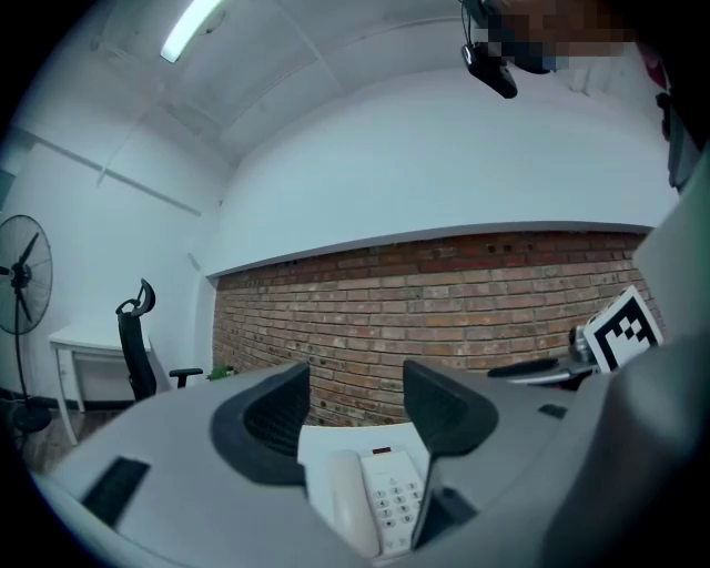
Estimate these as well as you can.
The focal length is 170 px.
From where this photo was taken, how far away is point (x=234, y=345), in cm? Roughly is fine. Roughly 118 cm.
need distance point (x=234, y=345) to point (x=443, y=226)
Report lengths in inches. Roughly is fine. Roughly 65 in.
